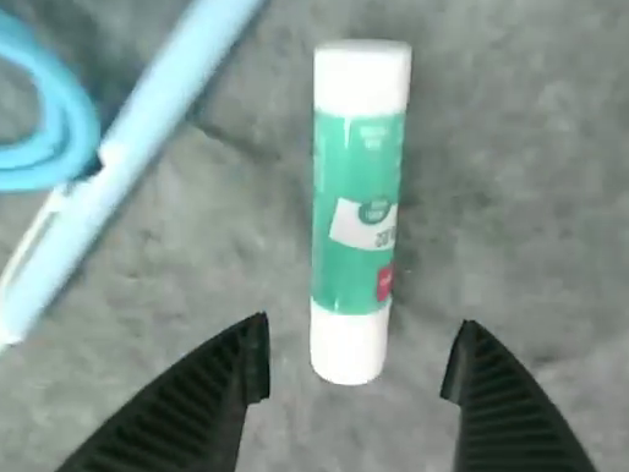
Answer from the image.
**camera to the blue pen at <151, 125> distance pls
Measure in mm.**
132 mm

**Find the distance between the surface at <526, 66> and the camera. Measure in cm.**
13 cm

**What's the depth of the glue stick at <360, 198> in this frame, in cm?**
13 cm

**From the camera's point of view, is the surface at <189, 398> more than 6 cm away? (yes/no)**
yes

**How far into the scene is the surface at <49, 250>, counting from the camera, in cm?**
15 cm

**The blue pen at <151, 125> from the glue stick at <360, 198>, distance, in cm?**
5 cm

